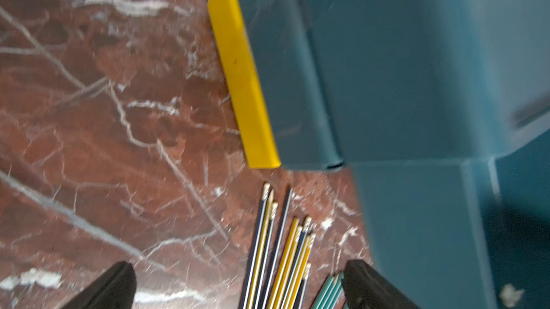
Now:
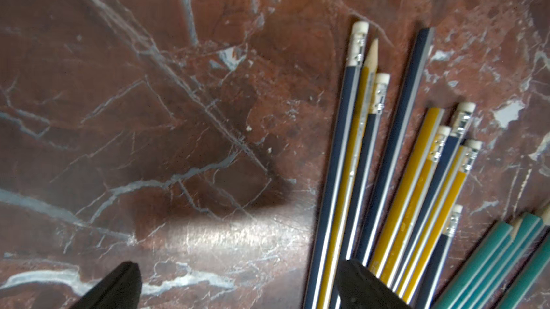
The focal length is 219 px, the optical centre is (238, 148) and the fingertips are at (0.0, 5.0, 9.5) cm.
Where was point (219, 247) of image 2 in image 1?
[201, 277]
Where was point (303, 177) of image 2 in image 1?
[242, 243]
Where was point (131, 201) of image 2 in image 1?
[167, 248]
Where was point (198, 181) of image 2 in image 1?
[198, 241]
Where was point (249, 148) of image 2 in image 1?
[221, 228]
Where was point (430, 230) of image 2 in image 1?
[296, 276]
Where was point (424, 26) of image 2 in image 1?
[290, 186]
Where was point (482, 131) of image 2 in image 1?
[317, 230]
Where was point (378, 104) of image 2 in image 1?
[273, 215]
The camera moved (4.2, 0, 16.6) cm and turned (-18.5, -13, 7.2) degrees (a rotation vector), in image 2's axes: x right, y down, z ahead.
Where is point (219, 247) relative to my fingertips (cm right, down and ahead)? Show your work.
Match in image 1: (201, 277)
Lens distortion: small, but non-square pixels can throw off triangulation
Estimated depth: about 12.1 cm
Right of the camera: about -1.1 cm
Down from the camera: about 5.1 cm
Offset = (right, down, depth) - fingertips = (-1.1, 5.1, 12.1) - (0.0, 5.0, 9.5) = (-1.1, 0.1, 2.6) cm
Between the fingers? no
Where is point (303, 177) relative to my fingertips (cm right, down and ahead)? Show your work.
Match in image 1: (242, 243)
Lens distortion: small, but non-square pixels can throw off triangulation
Estimated depth: about 12.1 cm
Right of the camera = (x - centre x) * depth / focal length = (303 - 238) * 12.1 / 219 = 3.6 cm
Down from the camera = (y - centre y) * depth / focal length = (177 - 148) * 12.1 / 219 = 1.6 cm
Offset = (right, down, depth) - fingertips = (3.6, 1.6, 12.1) - (0.0, 5.0, 9.5) = (3.6, -3.4, 2.6) cm
Between the fingers? no
